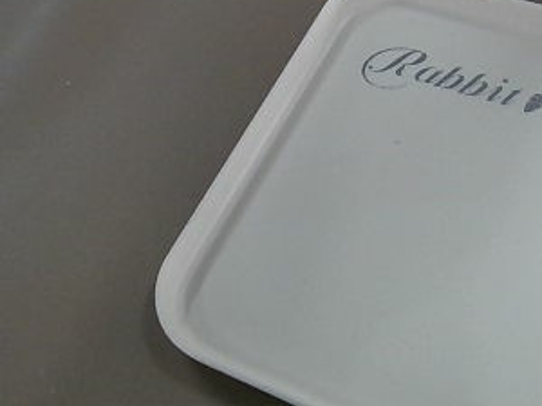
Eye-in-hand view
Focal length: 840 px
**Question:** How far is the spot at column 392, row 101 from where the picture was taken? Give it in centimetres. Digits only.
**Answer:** 39.1

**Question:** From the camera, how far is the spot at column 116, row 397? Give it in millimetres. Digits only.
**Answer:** 335

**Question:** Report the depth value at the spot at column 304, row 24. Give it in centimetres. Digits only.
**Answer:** 42.6

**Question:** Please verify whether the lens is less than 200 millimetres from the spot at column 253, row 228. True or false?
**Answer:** false

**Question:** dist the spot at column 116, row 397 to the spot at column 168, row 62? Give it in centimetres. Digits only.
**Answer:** 17.6

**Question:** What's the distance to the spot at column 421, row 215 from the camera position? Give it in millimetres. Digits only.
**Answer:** 357

